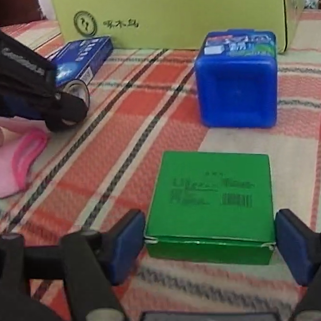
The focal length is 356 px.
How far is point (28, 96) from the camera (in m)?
0.18
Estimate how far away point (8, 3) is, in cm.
61.1
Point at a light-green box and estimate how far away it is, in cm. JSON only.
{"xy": [173, 7], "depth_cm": 33.8}
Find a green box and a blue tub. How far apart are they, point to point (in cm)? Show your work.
Green box: at (212, 202), depth ~ 13.7 cm
Blue tub: at (237, 81), depth ~ 23.1 cm
Gap in the image plane ~ 6.3 cm
Depth gap = 23.1 - 13.7 = 9.4 cm
Straight-line distance = sqrt(gap in the image plane**2 + depth gap**2) = sqrt(6.3**2 + 9.4**2) = 11.3 cm
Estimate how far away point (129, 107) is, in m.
0.29
